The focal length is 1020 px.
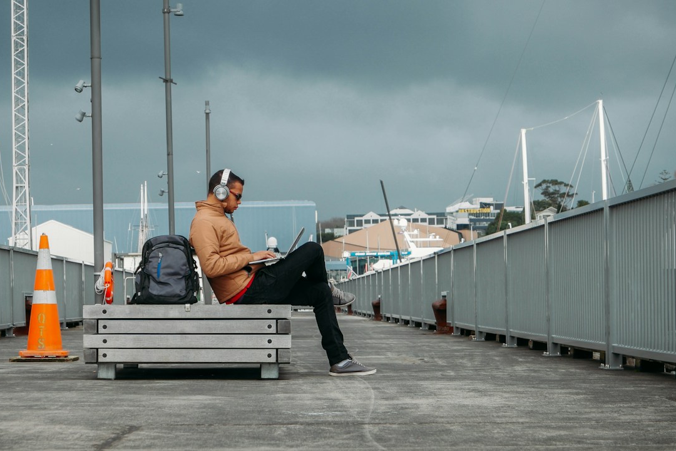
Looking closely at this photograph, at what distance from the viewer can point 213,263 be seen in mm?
8148

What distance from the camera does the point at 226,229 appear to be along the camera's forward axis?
8289 millimetres

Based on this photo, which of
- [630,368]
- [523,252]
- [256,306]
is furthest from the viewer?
[523,252]

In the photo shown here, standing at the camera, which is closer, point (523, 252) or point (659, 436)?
point (659, 436)

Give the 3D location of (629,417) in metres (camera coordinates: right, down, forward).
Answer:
(1.67, 1.10, 5.91)

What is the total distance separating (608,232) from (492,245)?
5.60 metres

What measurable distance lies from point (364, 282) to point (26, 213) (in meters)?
19.3

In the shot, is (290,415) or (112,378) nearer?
(290,415)

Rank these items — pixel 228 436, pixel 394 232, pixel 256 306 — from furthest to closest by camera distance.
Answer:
pixel 394 232
pixel 256 306
pixel 228 436

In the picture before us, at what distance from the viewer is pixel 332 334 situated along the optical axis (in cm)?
883

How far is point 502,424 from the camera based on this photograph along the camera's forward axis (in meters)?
5.63

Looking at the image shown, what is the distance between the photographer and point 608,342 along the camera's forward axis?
9.92m

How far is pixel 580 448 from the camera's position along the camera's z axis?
4813mm

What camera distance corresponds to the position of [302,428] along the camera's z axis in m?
5.43

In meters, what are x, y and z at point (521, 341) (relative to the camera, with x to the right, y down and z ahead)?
(2.68, 1.69, 15.02)

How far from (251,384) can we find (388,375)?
1431 mm

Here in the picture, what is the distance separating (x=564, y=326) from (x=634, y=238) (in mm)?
2474

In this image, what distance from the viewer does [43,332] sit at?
11092mm

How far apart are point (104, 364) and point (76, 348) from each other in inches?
231

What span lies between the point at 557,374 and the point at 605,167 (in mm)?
44445

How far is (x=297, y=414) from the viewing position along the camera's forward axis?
5.99 meters

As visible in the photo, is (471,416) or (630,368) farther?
(630,368)

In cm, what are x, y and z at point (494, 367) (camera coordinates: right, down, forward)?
(153, 139, 1005)
